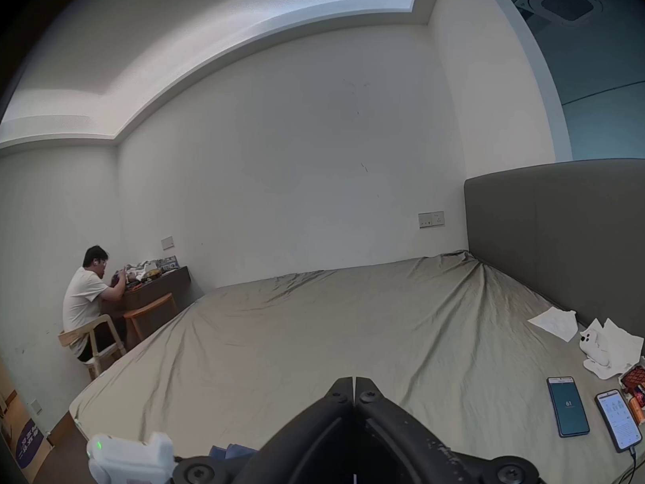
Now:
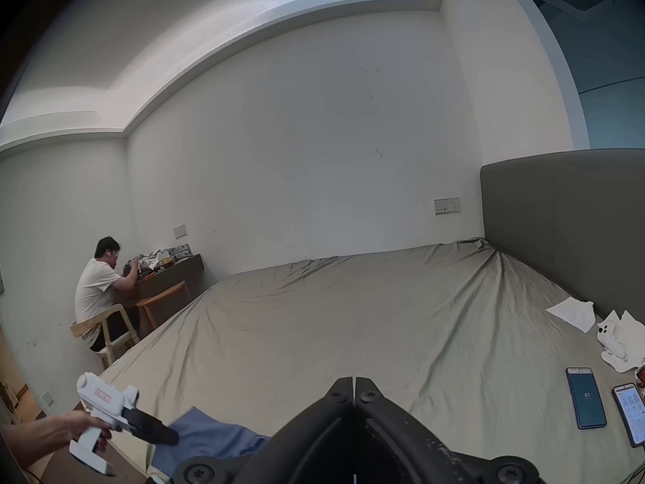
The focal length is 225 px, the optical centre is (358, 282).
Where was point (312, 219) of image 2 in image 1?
[298, 233]
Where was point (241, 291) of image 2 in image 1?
[227, 304]
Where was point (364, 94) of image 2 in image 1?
[351, 109]
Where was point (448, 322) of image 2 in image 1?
[430, 335]
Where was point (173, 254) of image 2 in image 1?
[160, 265]
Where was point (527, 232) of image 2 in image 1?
[509, 244]
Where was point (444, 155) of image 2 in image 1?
[428, 169]
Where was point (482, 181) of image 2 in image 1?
[466, 195]
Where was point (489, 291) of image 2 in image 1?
[471, 303]
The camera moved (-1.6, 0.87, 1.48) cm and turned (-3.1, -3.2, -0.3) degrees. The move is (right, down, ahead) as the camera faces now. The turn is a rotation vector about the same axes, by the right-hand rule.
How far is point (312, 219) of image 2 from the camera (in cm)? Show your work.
In image 1: (298, 233)
Lens distortion: small
With the camera's turn undone = (298, 233) rotated by (3.1, 3.2, 0.3) degrees = (311, 221)
Parallax in y = 221 - 219 = 2 px, too small to triangulate
Depth ≈ 147.7 cm
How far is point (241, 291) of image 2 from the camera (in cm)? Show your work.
In image 1: (227, 304)
Lens distortion: too large to triangulate
Depth ≈ 124.3 cm
